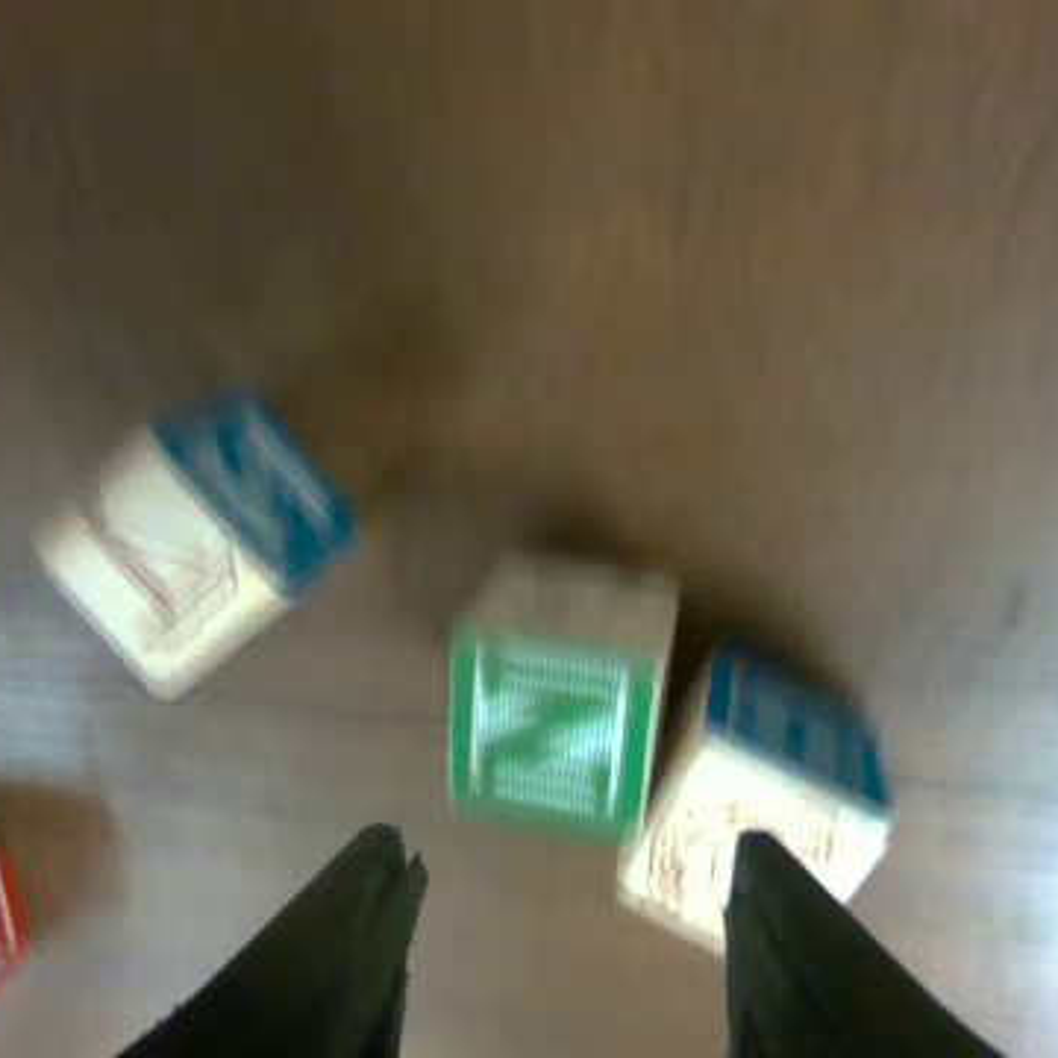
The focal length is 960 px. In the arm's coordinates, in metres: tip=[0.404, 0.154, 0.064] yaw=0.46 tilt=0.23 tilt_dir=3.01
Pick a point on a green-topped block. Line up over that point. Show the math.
Green-topped block: pixel (565, 627)
Spot straight below the gripper: (617, 696)
Error right in the picture ≈ -0.009 m
Error up in the picture ≈ 0.006 m
Picture right, in the arm's axes = (cos(yaw), sin(yaw)) = (cos(0.46), sin(0.46)) = (0.896, 0.444)
Picture up, in the arm's axes = (-sin(yaw), cos(yaw)) = (-0.444, 0.896)
Move = error right × picture right + error up × picture up = -0.009 × (0.896, 0.444) + 0.006 × (-0.444, 0.896) = (-0.011, 0.001) m
New position = tip + move = (0.404, 0.154) + (-0.011, 0.001) = (0.393, 0.155) m
Distance to move = √((-0.011)² + 0.001²) = 0.011 m
Lined up before the move (within 0.02 m)? 0.011 < 0.02, so yes
